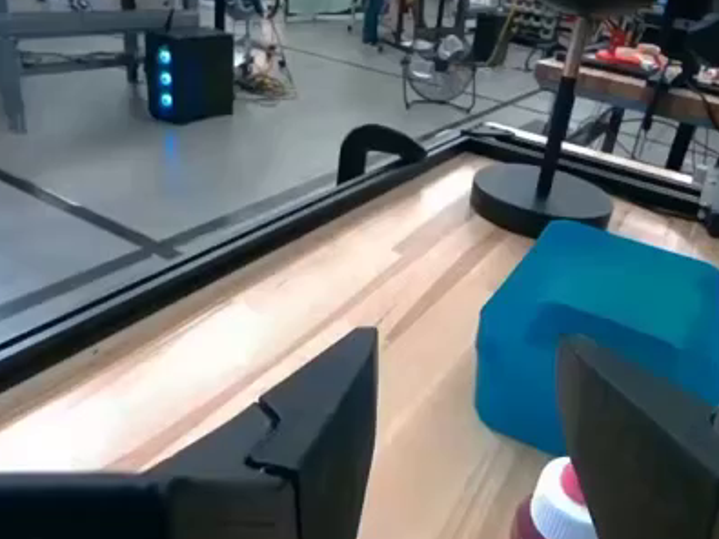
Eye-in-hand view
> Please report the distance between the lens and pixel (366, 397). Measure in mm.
about 87 mm
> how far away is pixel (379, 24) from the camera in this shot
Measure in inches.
about 214.8 in
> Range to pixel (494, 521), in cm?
about 27.5 cm
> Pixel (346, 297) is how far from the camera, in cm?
about 44.0 cm
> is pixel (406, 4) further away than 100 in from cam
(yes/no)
yes
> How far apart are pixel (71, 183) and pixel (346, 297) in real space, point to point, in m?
about 2.623 m
